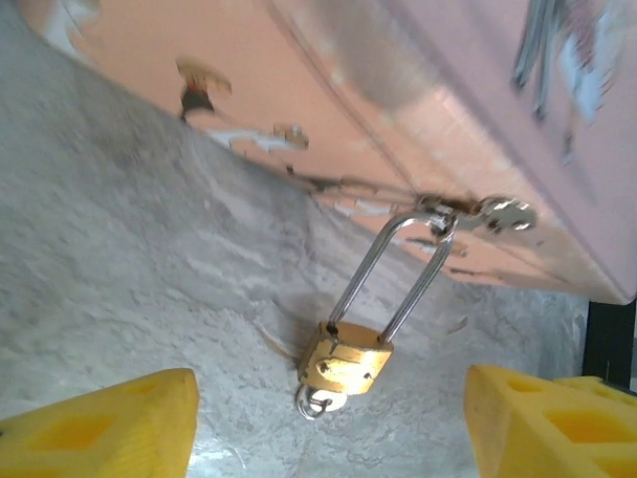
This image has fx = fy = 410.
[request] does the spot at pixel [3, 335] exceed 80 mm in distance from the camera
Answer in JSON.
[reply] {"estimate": true}
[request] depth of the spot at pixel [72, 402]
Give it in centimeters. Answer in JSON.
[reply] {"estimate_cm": 7}
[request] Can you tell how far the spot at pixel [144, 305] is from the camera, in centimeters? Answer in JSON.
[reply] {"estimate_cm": 12}
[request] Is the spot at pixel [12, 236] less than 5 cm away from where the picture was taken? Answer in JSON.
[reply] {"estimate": false}
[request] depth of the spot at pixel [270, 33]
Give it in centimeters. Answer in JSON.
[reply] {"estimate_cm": 8}
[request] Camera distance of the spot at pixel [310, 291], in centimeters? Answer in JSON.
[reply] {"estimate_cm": 17}
